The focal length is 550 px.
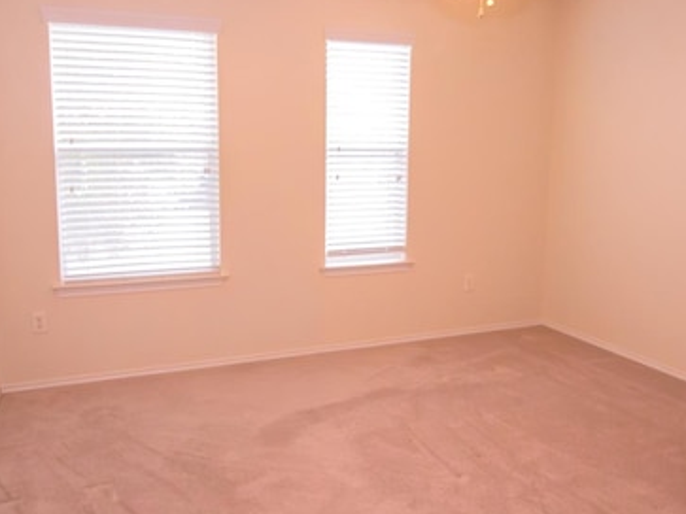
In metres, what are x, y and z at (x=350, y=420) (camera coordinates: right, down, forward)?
(0.02, 0.88, 3.10)

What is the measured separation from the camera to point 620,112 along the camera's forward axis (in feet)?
13.7

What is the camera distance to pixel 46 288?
315 centimetres

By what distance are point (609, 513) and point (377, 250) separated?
2.19 metres

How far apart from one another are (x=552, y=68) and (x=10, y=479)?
4589 millimetres

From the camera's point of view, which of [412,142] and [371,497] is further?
[412,142]

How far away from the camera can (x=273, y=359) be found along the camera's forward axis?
12.8 feet

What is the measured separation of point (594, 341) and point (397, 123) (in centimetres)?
222

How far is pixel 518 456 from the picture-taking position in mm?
2854

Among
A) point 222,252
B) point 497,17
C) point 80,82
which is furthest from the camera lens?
point 497,17

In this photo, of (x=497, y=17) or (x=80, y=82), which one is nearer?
(x=80, y=82)

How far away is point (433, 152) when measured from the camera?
426cm

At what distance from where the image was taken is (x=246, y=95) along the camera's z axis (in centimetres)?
349

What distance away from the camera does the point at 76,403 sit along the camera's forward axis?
3.05 m

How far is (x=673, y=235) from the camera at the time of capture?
3.94 m

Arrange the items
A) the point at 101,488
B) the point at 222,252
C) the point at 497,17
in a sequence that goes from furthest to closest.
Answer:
the point at 497,17
the point at 222,252
the point at 101,488

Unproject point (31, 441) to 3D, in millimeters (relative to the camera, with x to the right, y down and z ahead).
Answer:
(-1566, 922, 2622)

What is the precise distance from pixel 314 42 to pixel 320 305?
182cm

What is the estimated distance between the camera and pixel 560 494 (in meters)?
2.57

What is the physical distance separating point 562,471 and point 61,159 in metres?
3.09

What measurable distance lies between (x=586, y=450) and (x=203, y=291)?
231 centimetres

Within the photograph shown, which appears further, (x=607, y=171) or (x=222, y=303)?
(x=607, y=171)

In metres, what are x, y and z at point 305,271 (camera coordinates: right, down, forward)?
(-0.29, 0.09, 3.92)
